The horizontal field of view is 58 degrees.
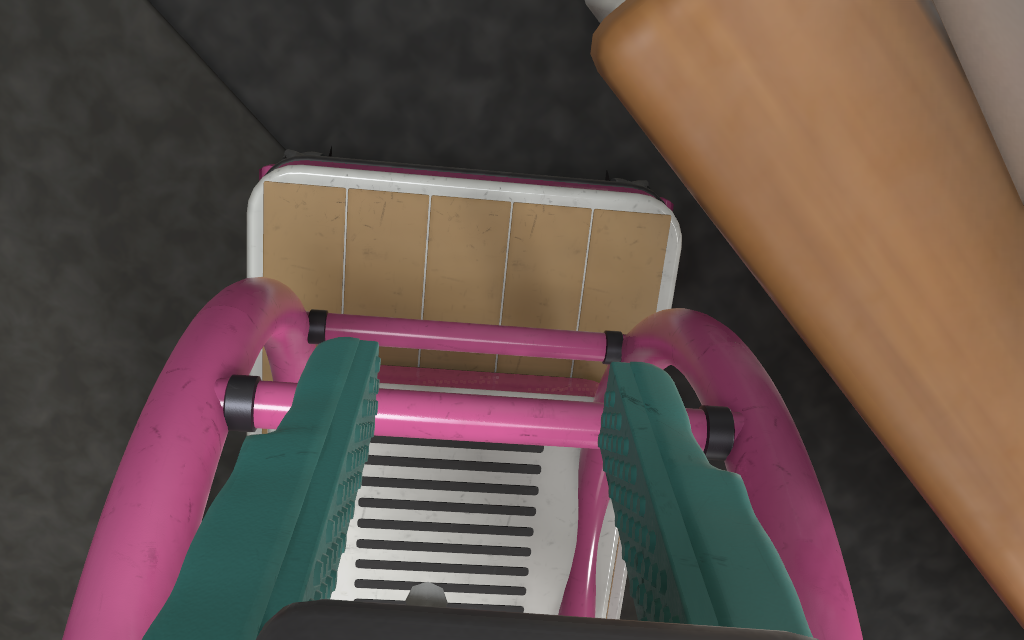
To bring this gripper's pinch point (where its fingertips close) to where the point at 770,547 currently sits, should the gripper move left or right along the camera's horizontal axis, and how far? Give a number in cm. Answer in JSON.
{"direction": "right", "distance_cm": 3.6}

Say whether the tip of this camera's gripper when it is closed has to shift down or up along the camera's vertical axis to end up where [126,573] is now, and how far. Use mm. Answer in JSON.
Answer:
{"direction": "down", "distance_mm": 104}

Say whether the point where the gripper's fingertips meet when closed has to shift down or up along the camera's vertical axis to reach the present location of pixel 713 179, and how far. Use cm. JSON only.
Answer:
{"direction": "up", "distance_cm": 6.9}

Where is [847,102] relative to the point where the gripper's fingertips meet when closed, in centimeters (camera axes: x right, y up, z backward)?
(13.4, 9.8, -19.1)

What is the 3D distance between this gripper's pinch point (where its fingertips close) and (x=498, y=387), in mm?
891

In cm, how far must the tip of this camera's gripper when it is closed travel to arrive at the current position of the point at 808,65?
24.6

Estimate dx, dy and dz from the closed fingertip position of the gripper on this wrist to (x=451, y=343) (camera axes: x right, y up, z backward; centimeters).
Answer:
(-5.3, -0.9, -69.8)

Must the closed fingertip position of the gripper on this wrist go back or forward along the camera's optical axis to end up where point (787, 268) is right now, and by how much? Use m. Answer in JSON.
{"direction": "forward", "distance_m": 0.216}

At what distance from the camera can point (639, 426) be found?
142mm

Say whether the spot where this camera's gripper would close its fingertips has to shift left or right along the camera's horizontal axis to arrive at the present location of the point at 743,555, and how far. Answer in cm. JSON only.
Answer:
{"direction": "right", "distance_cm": 3.2}

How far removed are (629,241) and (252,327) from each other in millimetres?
560

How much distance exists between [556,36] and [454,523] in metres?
0.614

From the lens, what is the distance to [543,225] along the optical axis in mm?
1049

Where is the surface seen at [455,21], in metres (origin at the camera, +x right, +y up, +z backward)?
(-0.070, 0.372, -1.153)

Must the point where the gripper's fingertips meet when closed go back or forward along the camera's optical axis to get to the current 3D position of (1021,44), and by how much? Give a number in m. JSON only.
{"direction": "forward", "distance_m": 0.133}

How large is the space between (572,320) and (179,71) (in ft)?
1.899

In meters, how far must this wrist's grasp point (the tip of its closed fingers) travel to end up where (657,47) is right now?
0.223

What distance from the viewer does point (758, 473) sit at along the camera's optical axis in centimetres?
51.9

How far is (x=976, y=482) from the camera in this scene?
423mm

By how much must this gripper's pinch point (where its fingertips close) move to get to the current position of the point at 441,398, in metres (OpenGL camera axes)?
(-0.037, -0.033, -0.370)
